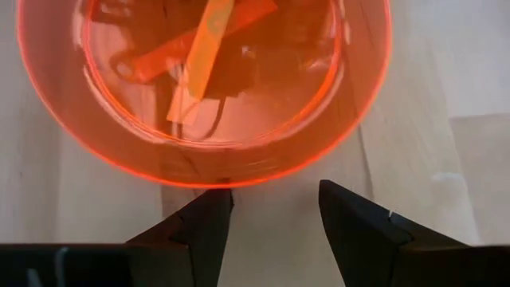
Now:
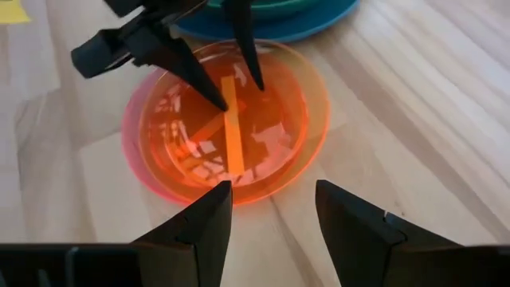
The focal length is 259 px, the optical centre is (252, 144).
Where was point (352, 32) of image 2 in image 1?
out of view
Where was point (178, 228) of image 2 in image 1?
on the gripper
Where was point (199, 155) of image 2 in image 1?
moved
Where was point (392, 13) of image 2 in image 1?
out of view
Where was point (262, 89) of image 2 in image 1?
moved
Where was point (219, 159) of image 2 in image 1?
moved
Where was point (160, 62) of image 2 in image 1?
moved
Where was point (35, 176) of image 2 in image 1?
out of view
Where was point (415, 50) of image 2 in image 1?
out of view
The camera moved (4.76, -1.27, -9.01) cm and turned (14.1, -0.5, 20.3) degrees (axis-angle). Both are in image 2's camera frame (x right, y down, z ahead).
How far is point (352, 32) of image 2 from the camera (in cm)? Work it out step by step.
In image 1: out of view, so can't triangulate
Depth ≈ 26.8 cm
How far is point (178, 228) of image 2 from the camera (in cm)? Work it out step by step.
In image 1: it moves with the camera, so can't triangulate
Depth ≈ 6.3 cm
